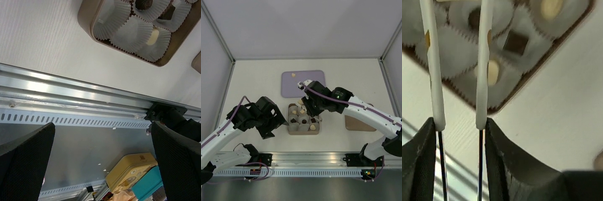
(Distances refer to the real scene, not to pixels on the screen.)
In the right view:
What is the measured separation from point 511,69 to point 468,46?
0.060 meters

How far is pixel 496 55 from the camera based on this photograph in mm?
316

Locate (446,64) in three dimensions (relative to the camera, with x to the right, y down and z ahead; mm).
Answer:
(-68, -44, 307)

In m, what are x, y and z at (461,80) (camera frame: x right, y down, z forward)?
(-0.051, -0.025, 0.316)

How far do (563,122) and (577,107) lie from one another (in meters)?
0.027

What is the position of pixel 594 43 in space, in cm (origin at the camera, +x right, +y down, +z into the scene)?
(11.4, -7.2, 33.8)

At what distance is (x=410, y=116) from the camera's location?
361 mm

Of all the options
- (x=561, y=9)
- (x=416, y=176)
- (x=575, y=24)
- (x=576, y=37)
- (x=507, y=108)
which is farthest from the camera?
(x=507, y=108)

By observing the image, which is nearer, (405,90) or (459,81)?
(459,81)

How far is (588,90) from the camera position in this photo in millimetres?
358

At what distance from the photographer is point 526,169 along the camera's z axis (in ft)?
0.260

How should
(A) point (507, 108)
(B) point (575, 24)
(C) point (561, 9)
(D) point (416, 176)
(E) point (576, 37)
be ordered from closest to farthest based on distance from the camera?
(D) point (416, 176) → (B) point (575, 24) → (C) point (561, 9) → (E) point (576, 37) → (A) point (507, 108)

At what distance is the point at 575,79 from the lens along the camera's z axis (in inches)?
13.86

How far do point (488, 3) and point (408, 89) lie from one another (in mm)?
254

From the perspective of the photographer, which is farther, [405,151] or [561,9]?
[561,9]

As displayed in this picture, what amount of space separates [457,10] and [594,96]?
210 millimetres

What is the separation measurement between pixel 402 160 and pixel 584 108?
316 millimetres

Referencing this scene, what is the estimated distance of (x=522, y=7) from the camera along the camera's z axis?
29.4 centimetres

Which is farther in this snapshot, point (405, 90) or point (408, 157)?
point (405, 90)

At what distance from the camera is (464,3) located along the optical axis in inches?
11.83

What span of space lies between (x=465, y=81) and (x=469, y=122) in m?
0.073

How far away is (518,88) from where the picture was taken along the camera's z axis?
310mm

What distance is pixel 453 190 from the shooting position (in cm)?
40.1
